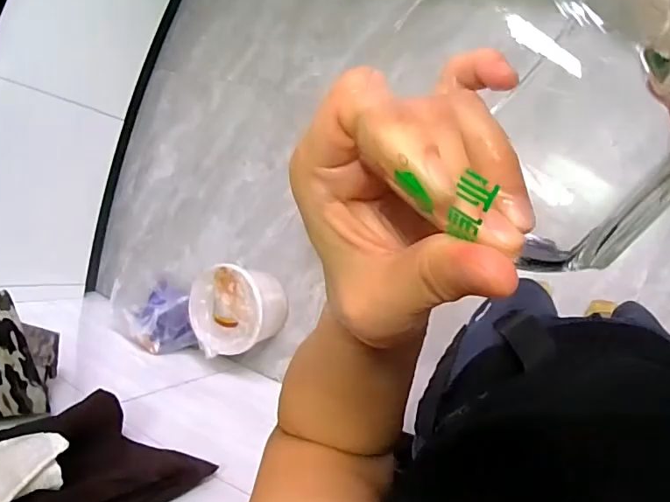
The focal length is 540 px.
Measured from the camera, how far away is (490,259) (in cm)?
13.7

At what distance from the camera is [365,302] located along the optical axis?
171mm

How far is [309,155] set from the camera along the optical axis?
0.171 metres

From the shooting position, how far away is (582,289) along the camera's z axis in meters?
1.210

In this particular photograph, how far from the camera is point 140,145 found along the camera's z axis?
5.731 feet

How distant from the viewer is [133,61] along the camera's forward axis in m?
1.612

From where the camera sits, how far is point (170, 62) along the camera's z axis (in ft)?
5.750

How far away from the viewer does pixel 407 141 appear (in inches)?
5.67

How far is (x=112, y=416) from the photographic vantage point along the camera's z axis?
84.6cm
